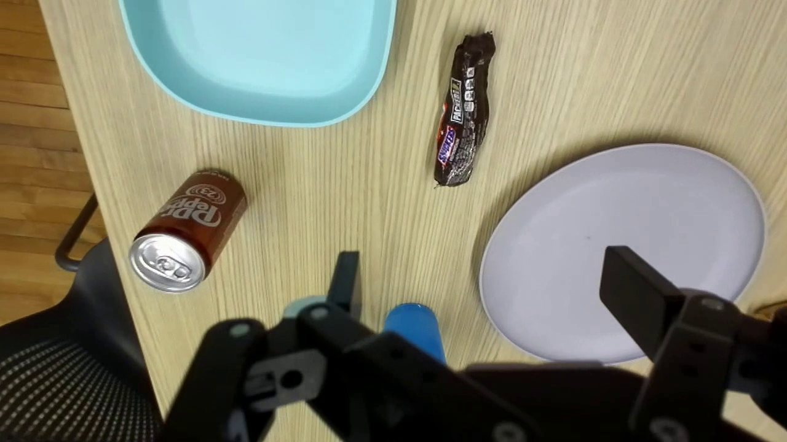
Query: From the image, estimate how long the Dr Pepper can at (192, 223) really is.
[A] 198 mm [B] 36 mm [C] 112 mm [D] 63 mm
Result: C
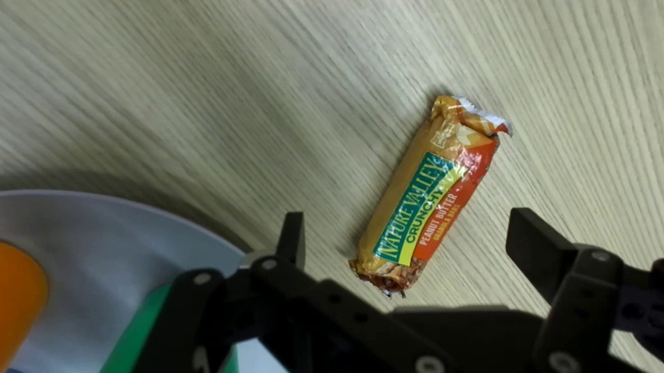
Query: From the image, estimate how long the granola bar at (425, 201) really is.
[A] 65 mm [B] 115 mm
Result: B
